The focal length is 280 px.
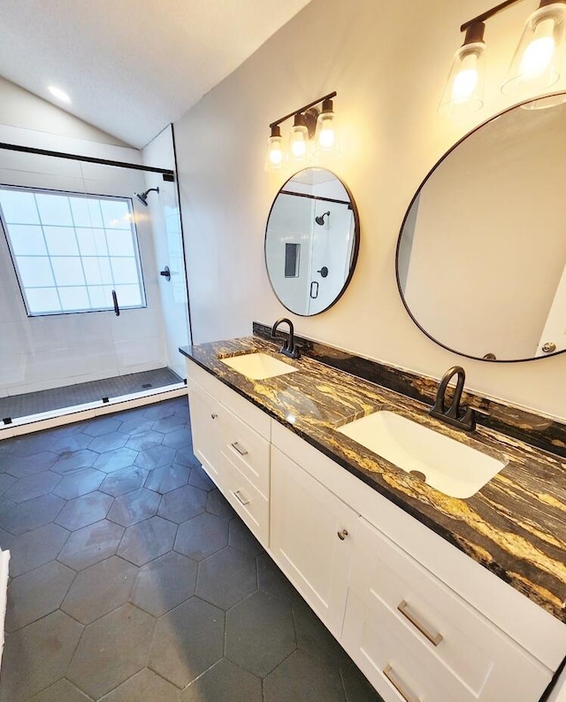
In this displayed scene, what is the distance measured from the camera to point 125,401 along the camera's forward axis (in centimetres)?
271

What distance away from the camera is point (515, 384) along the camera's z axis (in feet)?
3.00

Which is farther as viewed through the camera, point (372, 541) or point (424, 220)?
point (424, 220)

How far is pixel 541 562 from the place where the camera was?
511mm

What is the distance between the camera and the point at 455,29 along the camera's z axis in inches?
34.3

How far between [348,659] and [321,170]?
204cm

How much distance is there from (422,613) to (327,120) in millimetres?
1679

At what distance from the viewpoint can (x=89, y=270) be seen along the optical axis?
3.08 metres

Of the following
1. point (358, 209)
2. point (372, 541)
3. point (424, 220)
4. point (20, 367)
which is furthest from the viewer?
point (20, 367)

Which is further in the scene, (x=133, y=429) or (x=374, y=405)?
(x=133, y=429)

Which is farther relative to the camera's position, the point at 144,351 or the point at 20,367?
the point at 144,351

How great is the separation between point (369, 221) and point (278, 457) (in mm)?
1036

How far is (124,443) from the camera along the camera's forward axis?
2.22 metres

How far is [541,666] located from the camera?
0.51 meters

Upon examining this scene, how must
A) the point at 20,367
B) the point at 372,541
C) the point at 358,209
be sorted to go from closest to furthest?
the point at 372,541, the point at 358,209, the point at 20,367

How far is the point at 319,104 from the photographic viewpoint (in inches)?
50.7

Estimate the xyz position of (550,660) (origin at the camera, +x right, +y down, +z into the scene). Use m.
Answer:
(0.47, 0.54, 0.50)

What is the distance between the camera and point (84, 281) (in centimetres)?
307

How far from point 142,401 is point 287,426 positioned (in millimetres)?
2309

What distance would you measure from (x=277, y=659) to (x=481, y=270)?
1.56 metres

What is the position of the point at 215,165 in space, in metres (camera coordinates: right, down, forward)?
(-0.49, -1.34, 2.05)

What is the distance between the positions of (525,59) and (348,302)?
0.87m

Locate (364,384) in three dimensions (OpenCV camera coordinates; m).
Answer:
(0.37, 0.15, 1.29)
